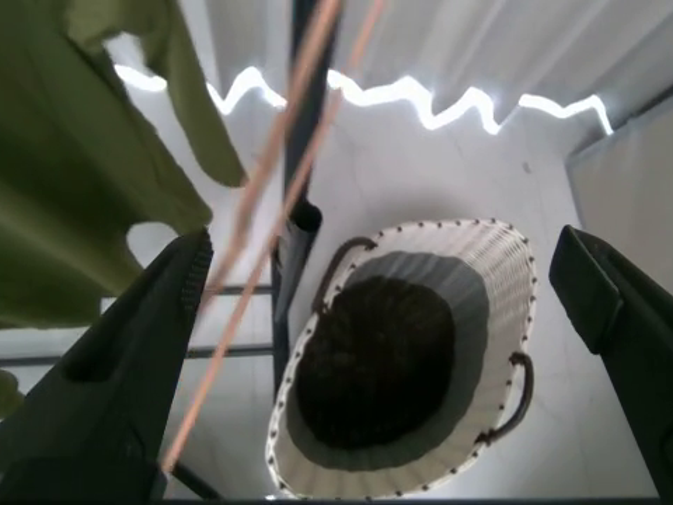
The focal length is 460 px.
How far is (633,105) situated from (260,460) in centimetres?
137.7

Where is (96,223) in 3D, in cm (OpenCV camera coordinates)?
(-24.3, -2.9, 46.1)

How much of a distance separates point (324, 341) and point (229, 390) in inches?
9.55

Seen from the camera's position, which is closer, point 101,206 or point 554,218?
point 101,206

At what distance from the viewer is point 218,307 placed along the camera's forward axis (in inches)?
41.93

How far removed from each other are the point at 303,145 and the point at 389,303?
830 mm

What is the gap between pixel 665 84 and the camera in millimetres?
1155

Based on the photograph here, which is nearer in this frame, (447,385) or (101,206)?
(101,206)

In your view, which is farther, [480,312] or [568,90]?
[568,90]

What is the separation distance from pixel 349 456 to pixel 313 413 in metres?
0.169

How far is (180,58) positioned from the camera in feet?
1.291

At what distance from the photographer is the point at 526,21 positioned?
1.000 metres

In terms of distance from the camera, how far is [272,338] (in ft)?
3.500

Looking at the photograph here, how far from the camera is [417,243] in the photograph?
784 millimetres

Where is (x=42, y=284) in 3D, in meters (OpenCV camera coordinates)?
(-0.286, 0.031, 0.443)

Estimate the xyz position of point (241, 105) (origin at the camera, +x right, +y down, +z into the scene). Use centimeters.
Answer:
(-25.0, -39.0, 120.2)

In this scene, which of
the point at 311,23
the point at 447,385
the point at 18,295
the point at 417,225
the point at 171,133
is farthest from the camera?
the point at 171,133

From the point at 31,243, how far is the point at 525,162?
1.244m

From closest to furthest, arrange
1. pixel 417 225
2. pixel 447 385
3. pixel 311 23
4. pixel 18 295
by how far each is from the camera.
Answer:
pixel 311 23 → pixel 18 295 → pixel 417 225 → pixel 447 385

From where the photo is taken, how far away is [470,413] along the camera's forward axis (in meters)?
0.733

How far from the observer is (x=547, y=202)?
4.179 feet

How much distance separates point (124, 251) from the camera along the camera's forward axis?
0.524 meters

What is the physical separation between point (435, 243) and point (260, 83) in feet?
2.241
